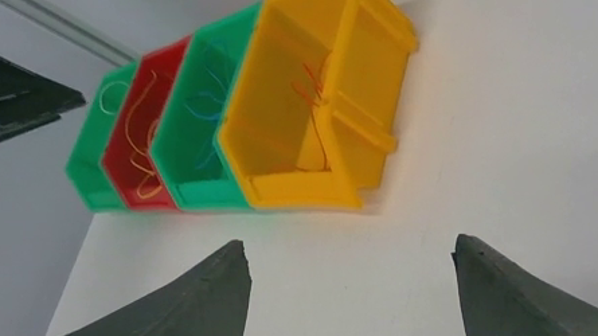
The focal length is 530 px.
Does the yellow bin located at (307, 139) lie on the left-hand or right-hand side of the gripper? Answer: Left.
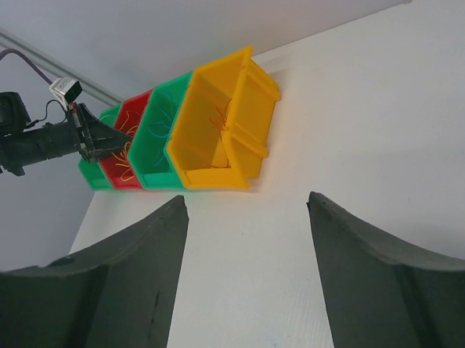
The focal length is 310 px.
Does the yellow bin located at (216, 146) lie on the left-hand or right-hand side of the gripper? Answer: Left.
